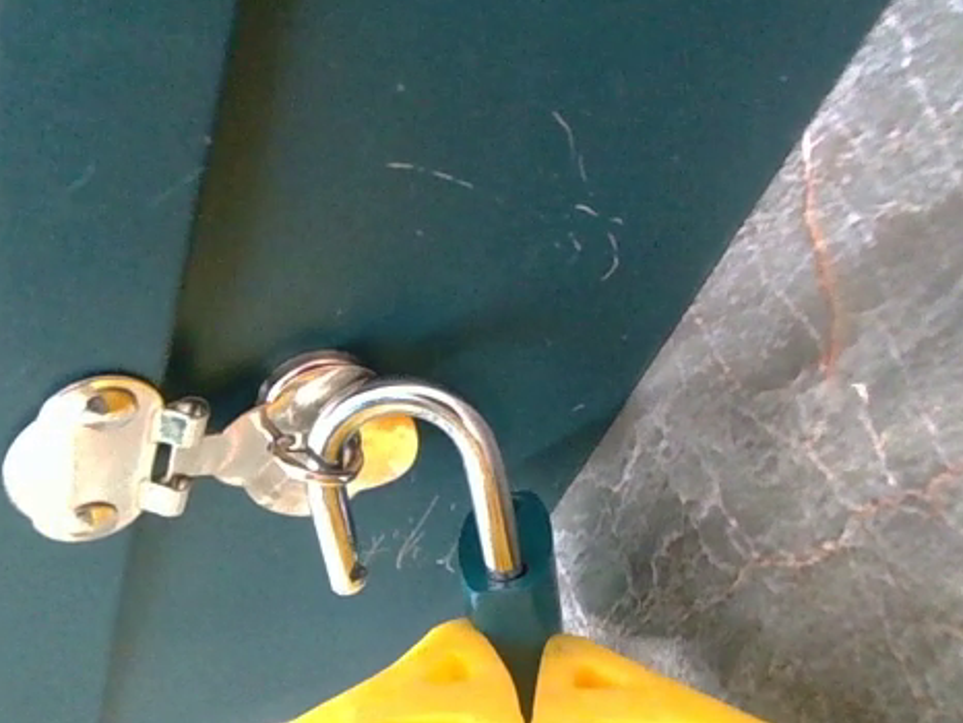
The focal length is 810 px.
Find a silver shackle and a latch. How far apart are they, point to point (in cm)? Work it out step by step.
Silver shackle: pixel (379, 399), depth: about 8.1 cm
Latch: pixel (108, 453), depth: about 7.5 cm
Offset in the image plane: about 2.5 cm
Depth offset = 8.1 - 7.5 = 0.6 cm
Distance = sqrt(offset in the image plane^2 + depth offset^2) = sqrt(2.5^2 + 0.6^2) = 2.6 cm
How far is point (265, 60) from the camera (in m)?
0.061
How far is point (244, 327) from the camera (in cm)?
7.8
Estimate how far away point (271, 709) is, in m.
0.133
